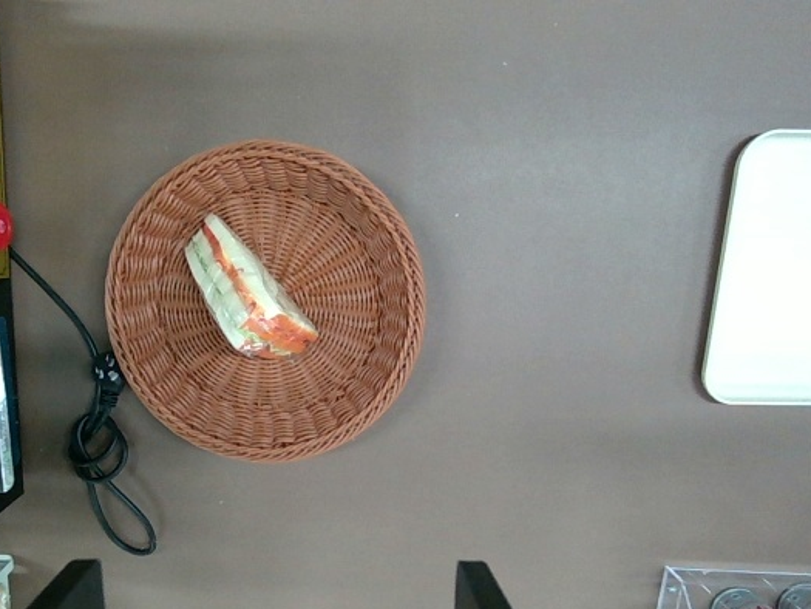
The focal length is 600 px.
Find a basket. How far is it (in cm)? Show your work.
Pixel: (348, 388)
Opposite edges: (104, 301), (425, 301)
Apparent size = 425 − 104 = 321 px
True size ≈ 29.2 cm
Depth = focal length × true size ÷ apparent size = 600 × 29.2 ÷ 321 = 54.6 cm
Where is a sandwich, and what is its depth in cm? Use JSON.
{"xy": [244, 288], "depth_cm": 49.0}
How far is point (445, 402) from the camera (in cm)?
62.3
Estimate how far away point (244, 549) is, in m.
0.662
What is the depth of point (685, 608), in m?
0.674
